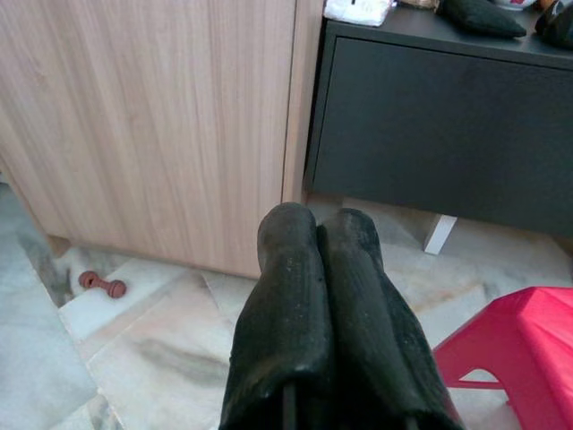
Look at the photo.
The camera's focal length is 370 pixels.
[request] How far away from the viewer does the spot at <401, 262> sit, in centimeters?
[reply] About 91.9 cm.
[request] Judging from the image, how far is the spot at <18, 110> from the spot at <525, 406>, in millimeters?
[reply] About 771 mm.
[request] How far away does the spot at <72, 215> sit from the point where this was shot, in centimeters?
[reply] About 73.8 cm.
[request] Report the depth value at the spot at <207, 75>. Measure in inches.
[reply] About 18.6 in.
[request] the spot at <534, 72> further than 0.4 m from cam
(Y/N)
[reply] Y.
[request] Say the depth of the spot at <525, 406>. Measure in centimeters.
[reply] About 31.8 cm.
